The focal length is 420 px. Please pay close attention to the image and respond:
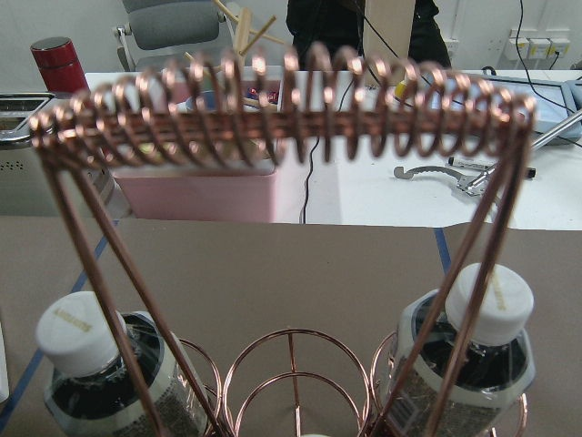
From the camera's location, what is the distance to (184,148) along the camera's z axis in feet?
0.25

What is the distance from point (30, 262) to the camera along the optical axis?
49.3cm

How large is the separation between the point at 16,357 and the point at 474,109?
465 millimetres

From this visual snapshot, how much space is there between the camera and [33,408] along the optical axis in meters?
0.36

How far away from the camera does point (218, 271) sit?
470mm

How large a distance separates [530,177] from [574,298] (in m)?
0.37

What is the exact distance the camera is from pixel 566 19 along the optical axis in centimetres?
213.4

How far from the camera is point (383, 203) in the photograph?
70.2 centimetres

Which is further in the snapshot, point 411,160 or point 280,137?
point 411,160

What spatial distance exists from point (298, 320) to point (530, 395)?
0.21m

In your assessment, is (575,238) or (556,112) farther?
(556,112)

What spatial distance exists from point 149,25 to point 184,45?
0.19 m

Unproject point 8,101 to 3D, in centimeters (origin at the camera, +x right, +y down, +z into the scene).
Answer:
(-41.6, -17.5, 61.9)

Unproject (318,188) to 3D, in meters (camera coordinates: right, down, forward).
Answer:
(0.048, -0.055, 0.738)

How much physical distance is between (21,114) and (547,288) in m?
0.70

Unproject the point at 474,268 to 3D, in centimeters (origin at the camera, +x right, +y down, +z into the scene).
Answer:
(8.1, 2.1, 18.7)

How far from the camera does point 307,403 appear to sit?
0.36 m

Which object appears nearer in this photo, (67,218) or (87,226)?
(67,218)

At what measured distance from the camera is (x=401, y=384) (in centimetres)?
18.3

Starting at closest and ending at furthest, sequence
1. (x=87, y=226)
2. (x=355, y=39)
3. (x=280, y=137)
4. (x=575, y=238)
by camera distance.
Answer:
(x=280, y=137) → (x=575, y=238) → (x=87, y=226) → (x=355, y=39)

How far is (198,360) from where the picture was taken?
1.279ft

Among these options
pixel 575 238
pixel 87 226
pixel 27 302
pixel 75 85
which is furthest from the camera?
pixel 75 85

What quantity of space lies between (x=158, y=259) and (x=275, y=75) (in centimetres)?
47.1
